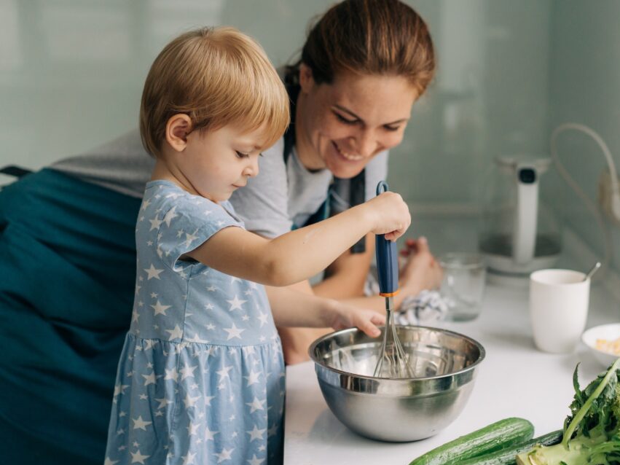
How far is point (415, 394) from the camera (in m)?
0.959
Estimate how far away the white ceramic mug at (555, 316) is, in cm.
130.4
